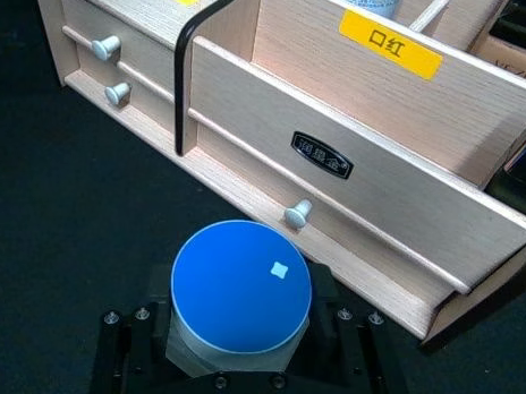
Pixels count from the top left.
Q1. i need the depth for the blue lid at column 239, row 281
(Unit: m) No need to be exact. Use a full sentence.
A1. The blue lid at column 239, row 281 is at a depth of 0.15 m.

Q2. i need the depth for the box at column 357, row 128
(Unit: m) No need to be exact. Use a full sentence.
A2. The box at column 357, row 128 is at a depth of 0.18 m.

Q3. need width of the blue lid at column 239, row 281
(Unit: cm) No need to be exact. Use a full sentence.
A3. Measured across, the blue lid at column 239, row 281 comes to 5 cm.

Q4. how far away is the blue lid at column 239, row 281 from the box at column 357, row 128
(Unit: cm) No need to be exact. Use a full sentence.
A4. As the crow flies, the box at column 357, row 128 to the blue lid at column 239, row 281 is 8 cm.

